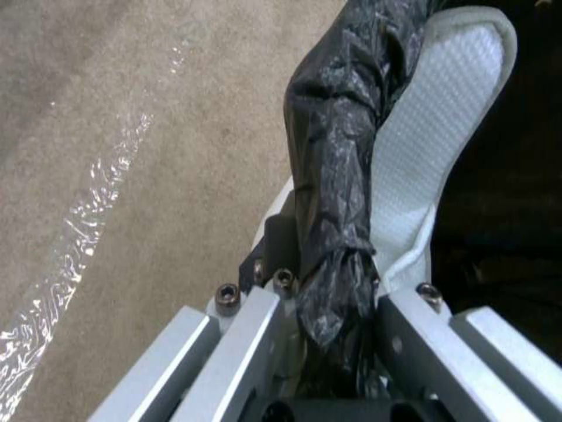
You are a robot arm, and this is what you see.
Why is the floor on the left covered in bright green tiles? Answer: It isn't green tile; the surface on the left is a plain brownish-beige.
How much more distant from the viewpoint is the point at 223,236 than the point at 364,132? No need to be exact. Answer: 0.34 meters
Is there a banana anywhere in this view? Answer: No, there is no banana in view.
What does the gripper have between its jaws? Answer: It has a bunched-up piece of shiny black plastic, which looks like a bag, between its jaws.
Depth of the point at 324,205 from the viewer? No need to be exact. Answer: 0.09 meters
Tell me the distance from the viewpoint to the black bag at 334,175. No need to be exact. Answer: 0.10 meters
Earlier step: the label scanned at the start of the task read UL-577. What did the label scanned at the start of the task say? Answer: The label read UL-577.
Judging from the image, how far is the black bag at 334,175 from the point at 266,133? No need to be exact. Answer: 0.46 meters
